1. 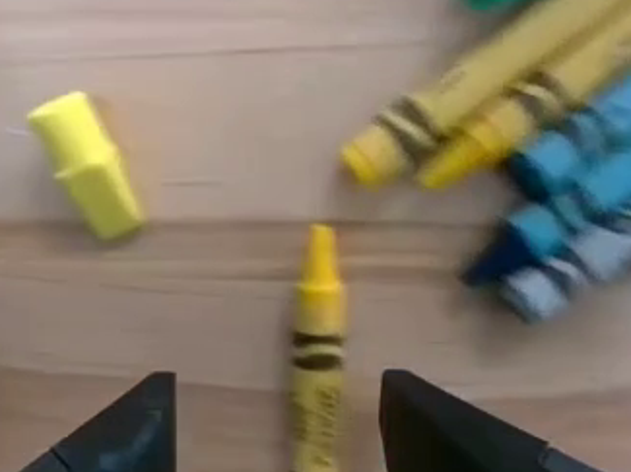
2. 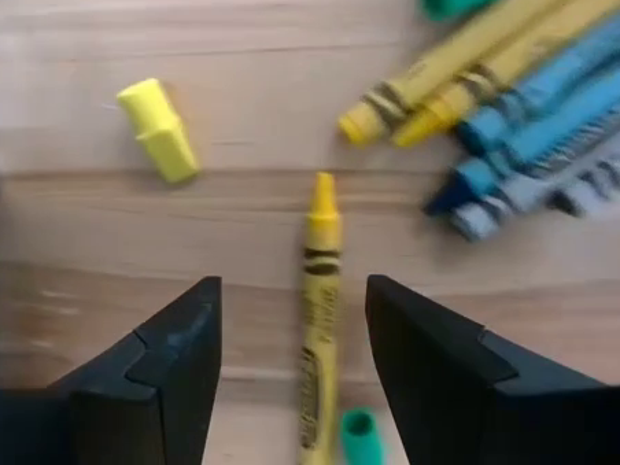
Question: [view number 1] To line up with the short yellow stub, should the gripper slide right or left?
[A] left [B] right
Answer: A

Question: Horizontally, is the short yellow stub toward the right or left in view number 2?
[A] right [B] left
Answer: B

